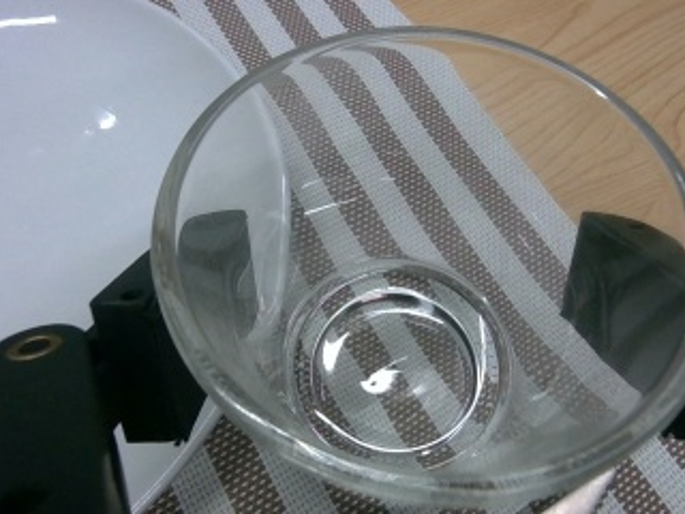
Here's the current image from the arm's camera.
farther target (the plate at (x=39, y=161), the surface at (x=525, y=28))	the surface at (x=525, y=28)
viewer distance to the surface at (x=302, y=485)	125 millimeters
distance from camera to the surface at (x=131, y=305)	75 millimeters
the surface at (x=127, y=116) depth estimate	166 millimeters
more distant: the surface at (x=82, y=461) or the surface at (x=345, y=345)	the surface at (x=345, y=345)
the surface at (x=611, y=474) camera range	126 millimeters
est. distance the surface at (x=127, y=116) to the plate at (x=39, y=161)	31 millimeters
